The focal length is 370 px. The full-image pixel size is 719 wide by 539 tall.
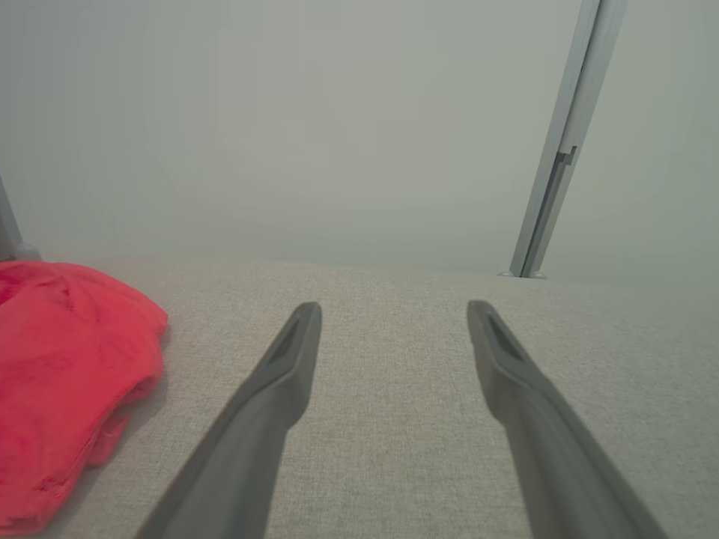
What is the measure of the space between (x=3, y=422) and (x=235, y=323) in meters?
0.150

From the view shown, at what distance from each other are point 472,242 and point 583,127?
28.3cm

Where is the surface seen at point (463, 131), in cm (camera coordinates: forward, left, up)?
(63.5, -18.0, 24.0)

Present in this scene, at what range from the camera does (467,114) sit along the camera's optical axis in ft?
2.039

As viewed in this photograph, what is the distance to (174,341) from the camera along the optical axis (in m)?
0.299

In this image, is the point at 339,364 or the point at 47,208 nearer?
the point at 339,364

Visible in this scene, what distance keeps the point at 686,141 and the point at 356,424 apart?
0.790 metres

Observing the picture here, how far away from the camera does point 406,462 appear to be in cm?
20.4

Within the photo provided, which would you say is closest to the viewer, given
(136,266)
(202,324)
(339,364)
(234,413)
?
(234,413)

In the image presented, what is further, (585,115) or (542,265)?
(542,265)

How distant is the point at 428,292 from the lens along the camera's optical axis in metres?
0.389

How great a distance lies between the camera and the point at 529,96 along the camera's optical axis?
60.6cm

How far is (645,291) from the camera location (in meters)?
0.428

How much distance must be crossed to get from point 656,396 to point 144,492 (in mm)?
340

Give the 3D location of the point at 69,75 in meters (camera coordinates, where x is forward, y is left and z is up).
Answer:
(0.613, 0.449, 0.301)

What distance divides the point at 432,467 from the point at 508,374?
159 millimetres

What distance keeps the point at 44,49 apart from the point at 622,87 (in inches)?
36.43

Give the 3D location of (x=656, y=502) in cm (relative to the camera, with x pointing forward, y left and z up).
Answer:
(17.8, -16.5, -13.1)

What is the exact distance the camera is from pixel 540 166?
0.657 meters

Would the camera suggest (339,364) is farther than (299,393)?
Yes

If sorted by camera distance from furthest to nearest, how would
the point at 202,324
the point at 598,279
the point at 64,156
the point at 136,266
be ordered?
the point at 598,279 > the point at 64,156 > the point at 136,266 > the point at 202,324

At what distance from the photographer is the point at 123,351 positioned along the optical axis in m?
0.237

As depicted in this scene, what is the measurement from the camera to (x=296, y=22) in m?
0.575
